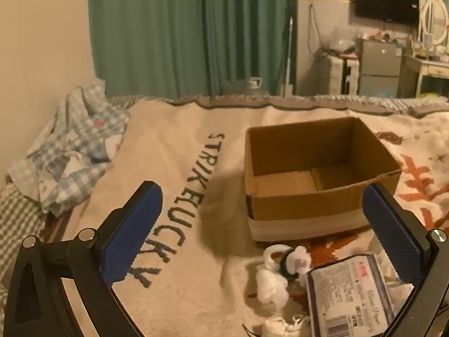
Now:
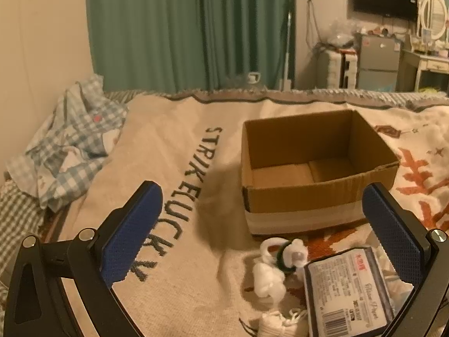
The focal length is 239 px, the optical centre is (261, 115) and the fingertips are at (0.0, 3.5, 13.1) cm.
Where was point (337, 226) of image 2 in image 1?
[339, 232]
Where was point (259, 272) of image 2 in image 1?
[262, 279]
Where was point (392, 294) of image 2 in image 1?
[394, 299]
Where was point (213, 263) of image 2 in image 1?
[216, 269]
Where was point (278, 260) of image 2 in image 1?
[281, 267]
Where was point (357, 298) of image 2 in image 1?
[359, 304]
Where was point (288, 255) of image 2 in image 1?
[291, 262]
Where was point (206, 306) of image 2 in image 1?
[209, 311]
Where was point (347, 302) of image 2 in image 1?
[350, 308]
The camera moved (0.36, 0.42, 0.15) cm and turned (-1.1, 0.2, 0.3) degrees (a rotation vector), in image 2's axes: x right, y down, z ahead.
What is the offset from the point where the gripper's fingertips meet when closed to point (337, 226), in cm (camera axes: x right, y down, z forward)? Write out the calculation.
Same point in image 1: (339, 232)
Lens distortion: too large to triangulate
Depth by eye ≈ 32.0 cm
Right of the camera ≈ 11.5 cm
Down from the camera ≈ 16.6 cm
From the fingertips = (right, down, depth) - fingertips = (11.5, 16.6, 32.0) - (0.0, 3.5, 13.1) = (11.5, 13.1, 18.9) cm
Between the fingers? no
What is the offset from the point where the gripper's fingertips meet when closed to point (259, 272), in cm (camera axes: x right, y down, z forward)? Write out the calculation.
Same point in image 1: (262, 279)
Lens distortion: too large to triangulate
Depth by eye ≈ 23.6 cm
Right of the camera ≈ -0.2 cm
Down from the camera ≈ 18.3 cm
From the fingertips = (right, down, depth) - fingertips = (-0.2, 18.3, 23.6) - (0.0, 3.5, 13.1) = (-0.2, 14.8, 10.5) cm
Between the fingers? no
